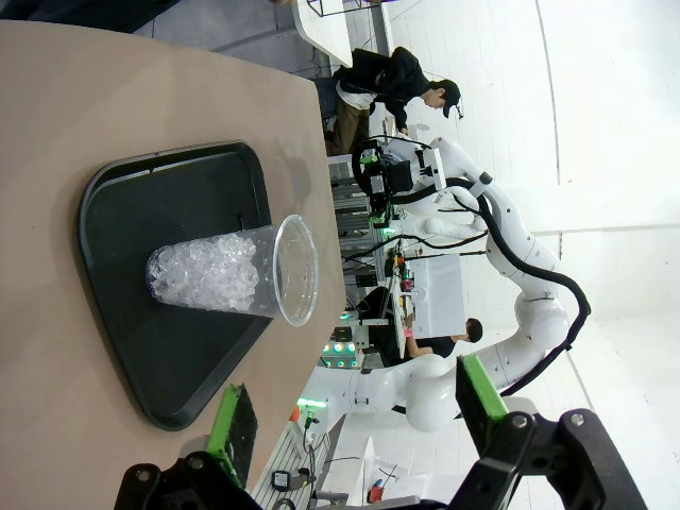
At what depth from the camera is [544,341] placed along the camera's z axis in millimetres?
737

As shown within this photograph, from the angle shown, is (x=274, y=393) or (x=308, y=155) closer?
(x=274, y=393)

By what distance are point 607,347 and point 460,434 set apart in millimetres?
2049

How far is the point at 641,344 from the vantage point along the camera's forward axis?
3.384m

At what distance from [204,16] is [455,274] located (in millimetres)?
2356

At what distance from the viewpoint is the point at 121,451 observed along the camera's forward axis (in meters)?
0.281

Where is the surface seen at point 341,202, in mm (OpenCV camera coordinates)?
(-46, -500, 2566)

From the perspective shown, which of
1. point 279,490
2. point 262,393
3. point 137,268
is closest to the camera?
point 137,268

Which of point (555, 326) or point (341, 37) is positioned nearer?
point (555, 326)

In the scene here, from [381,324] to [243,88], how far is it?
2.577 m

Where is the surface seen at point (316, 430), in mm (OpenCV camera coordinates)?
(-88, 423, 987)

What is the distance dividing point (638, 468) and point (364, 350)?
2496mm

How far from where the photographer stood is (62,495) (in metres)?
0.204

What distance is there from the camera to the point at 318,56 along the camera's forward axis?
3821 mm

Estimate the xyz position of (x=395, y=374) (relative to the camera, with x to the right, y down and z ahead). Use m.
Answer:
(0.119, 0.248, 0.937)

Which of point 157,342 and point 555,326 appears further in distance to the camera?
point 555,326

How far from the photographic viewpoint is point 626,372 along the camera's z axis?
3.084 meters

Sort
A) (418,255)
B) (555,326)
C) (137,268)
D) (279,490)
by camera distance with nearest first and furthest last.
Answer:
(137,268)
(555,326)
(279,490)
(418,255)

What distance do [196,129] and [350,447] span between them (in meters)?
3.289

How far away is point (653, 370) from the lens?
2.932m

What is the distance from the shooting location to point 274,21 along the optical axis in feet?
8.442

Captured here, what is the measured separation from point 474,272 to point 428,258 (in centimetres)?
178.2

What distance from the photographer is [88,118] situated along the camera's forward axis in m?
0.253
